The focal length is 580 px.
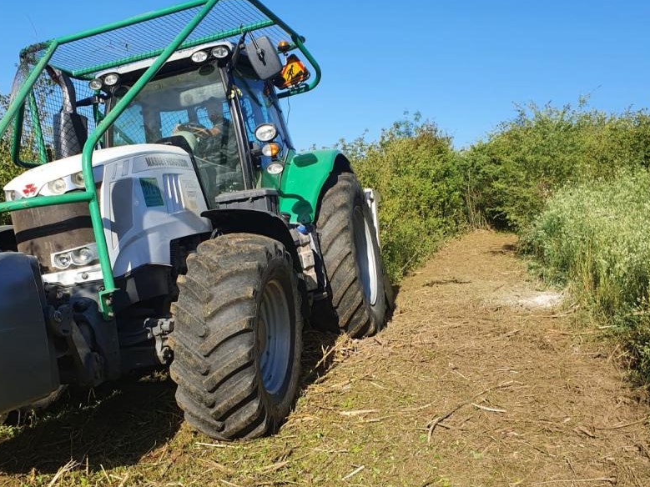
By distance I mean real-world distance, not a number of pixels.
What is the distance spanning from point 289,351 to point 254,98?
2019 millimetres

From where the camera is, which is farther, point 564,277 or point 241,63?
point 564,277

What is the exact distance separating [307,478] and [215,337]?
0.76 metres

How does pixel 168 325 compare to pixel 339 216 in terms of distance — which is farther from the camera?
pixel 339 216

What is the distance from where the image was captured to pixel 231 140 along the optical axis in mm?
4029

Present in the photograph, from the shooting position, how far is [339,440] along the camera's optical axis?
117 inches

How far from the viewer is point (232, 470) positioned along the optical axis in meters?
2.64

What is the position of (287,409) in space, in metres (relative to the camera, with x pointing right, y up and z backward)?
(-0.21, -0.91, -3.19)

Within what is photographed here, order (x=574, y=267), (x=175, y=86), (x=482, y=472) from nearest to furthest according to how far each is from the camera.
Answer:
(x=482, y=472)
(x=175, y=86)
(x=574, y=267)

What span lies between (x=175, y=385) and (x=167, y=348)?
0.86 metres

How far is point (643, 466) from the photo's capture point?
2.69 metres

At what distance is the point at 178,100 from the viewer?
409 cm

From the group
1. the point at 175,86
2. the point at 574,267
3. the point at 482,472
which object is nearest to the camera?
the point at 482,472

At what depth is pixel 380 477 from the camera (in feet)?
8.66

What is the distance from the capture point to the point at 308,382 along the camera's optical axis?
3.76 meters

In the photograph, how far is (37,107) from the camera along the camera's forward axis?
12.8 feet

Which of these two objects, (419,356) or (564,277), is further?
(564,277)

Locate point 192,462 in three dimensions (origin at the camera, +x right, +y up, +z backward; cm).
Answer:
(-62, -103, -273)

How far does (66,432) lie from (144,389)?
59 cm

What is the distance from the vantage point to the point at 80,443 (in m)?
2.99

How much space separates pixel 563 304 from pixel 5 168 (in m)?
5.03

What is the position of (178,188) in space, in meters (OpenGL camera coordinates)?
(-0.89, 0.34, -3.55)

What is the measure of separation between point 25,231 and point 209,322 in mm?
1069
